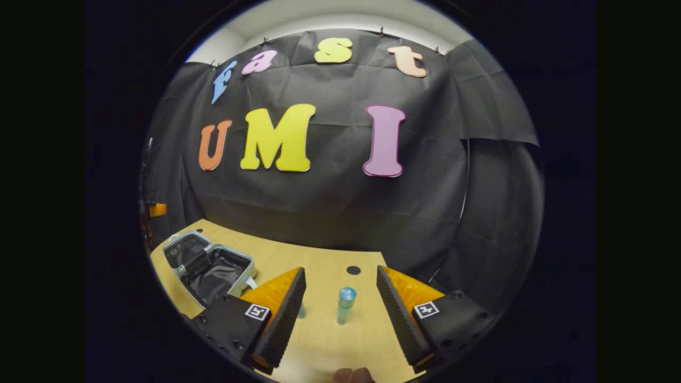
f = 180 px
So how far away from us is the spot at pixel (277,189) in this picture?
about 0.744 meters
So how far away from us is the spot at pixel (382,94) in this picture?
about 0.606 meters
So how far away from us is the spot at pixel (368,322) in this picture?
about 0.383 meters
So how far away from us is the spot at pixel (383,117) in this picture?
about 0.631 meters
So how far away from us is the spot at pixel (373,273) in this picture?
about 0.629 meters
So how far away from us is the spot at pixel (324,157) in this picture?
about 0.697 meters
